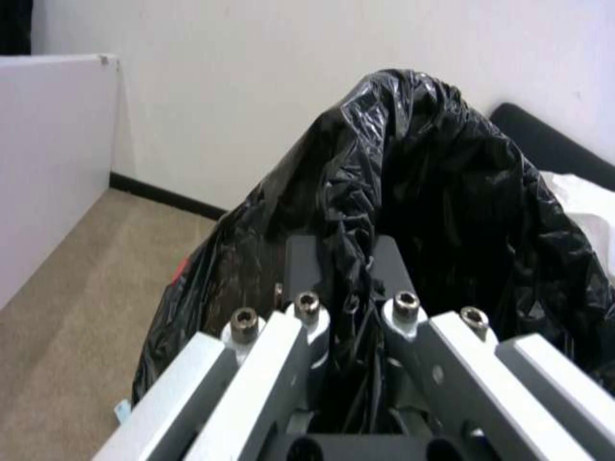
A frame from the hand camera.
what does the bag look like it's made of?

thin, shiny plastic

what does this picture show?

a gripper up close, pinching a wrinkled black plastic bag in a room with pale walls and a carpeted floor.

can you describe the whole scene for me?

a robot gripper with white and grey arms and dark finger pads is holding up part of a shiny black plastic bag. behind it there's a plain white wall with a dark baseboard and a brownish carpeted floor. a white panel stands on the left, and something black and something white show at the right edge.

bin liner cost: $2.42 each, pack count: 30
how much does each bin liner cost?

each bin liner costs $2.42.

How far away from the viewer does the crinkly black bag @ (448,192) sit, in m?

0.20 m

